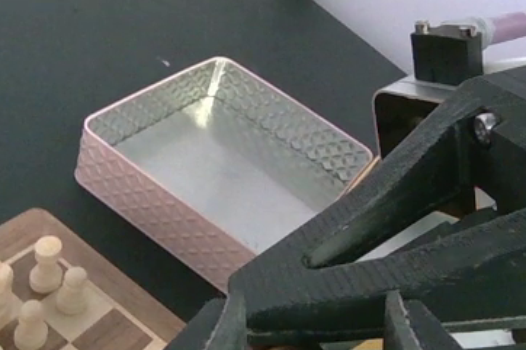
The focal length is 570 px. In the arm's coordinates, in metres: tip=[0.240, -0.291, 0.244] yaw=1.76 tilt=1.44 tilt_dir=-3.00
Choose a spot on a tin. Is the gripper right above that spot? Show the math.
Tin: at (210, 175)
Where the gripper would land: (316, 331)
Gap right in the picture ≈ -0.014 m
Gap up in the picture ≈ 0.306 m
Picture right, in the arm's axes = (cos(yaw), sin(yaw)) = (cos(1.76), sin(1.76)) = (-0.188, 0.982)
Picture up, in the arm's axes = (-sin(yaw), cos(yaw)) = (-0.982, -0.188)
Move = gap right * picture right + gap up * picture up = -0.014 * (-0.188, 0.982) + 0.306 * (-0.982, -0.188) = (-0.298, -0.071) m
Target = tip + move = (0.240, -0.291) + (-0.298, -0.071) = (-0.058, -0.362) m
Length of the move = sqrt((-0.298)^2 + (-0.071)^2) = 0.306 m
Lined up (within 0.02 m)? 0.306 >= 0.02, so no
